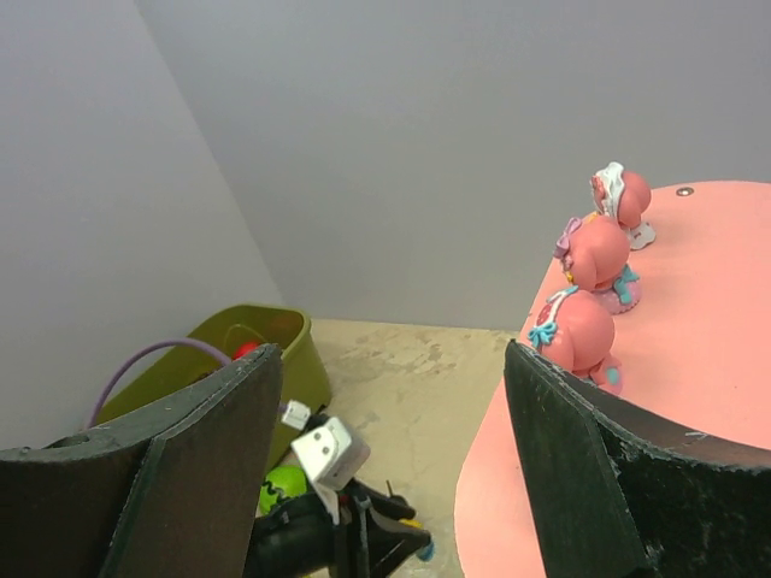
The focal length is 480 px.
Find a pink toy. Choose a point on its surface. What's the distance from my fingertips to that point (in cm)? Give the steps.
Where the fingertips would meet: pixel (390, 353), depth ≈ 14.9 cm
Pink toy: pixel (619, 189), depth ≈ 32.6 cm
Forward = object depth - fingertip depth = 32.6 - 14.9 = 17.7 cm
Right of the fingertips ≈ 15.7 cm
Down from the fingertips ≈ -9.2 cm
Straight-line distance = √(forward² + right² + down²) = √(17.7² + 15.7² + (-9.2)²) = 25.4 cm
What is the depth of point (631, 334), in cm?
28.2
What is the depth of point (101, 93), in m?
0.791
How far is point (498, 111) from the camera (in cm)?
65.9
